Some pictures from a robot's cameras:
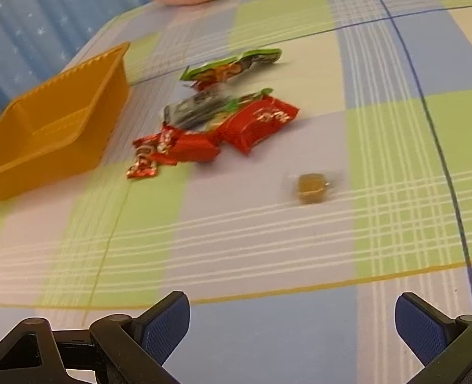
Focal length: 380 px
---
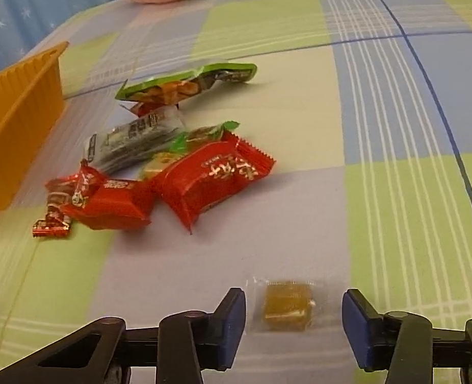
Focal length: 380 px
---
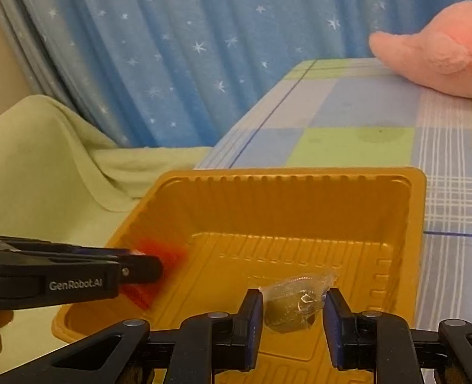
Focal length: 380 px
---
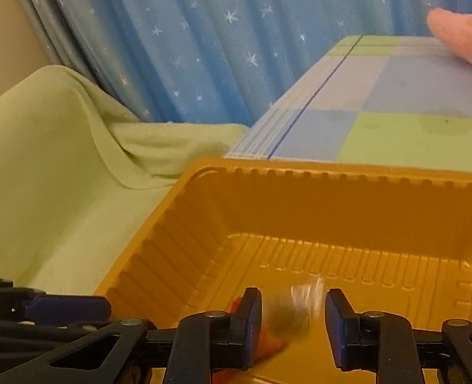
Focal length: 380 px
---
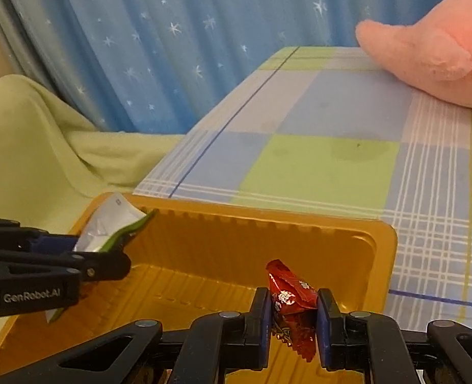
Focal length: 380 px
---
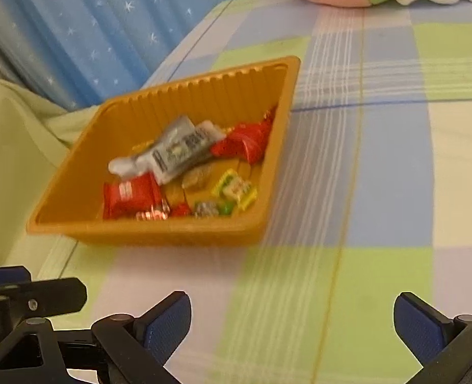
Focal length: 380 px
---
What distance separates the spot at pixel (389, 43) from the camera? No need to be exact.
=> 443 millimetres from the camera.
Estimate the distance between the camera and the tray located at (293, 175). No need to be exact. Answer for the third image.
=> 337 millimetres from the camera.
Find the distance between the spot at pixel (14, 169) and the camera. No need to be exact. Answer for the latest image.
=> Around 1156 millimetres.
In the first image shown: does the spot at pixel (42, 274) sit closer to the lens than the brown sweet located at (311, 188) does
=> nope
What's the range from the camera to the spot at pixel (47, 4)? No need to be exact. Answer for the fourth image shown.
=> The spot at pixel (47, 4) sits about 1009 millimetres away.
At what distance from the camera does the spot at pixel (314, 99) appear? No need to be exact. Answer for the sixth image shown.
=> Roughly 420 millimetres.
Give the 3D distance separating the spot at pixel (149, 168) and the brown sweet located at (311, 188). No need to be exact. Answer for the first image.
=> Roughly 178 millimetres.
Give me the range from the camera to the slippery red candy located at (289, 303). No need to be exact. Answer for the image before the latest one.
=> Approximately 129 millimetres.
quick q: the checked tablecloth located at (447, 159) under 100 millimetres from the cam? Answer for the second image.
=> nope
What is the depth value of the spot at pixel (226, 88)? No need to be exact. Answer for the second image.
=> Roughly 330 millimetres.
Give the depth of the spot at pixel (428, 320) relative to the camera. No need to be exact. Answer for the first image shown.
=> Close to 93 millimetres.
